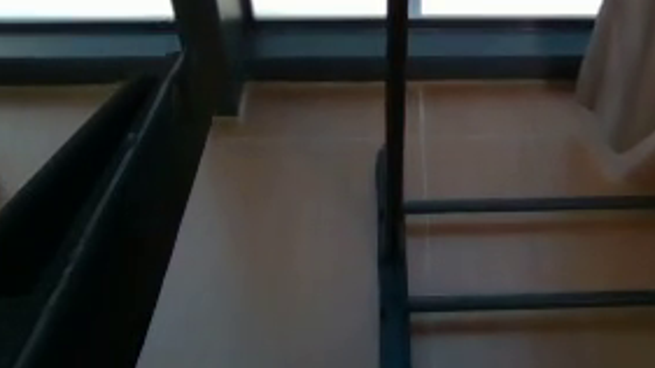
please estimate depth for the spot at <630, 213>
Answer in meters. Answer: 1.124
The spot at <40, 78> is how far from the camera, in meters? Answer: 1.386
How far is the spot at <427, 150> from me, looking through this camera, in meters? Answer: 1.228
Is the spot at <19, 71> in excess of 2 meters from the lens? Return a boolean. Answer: False
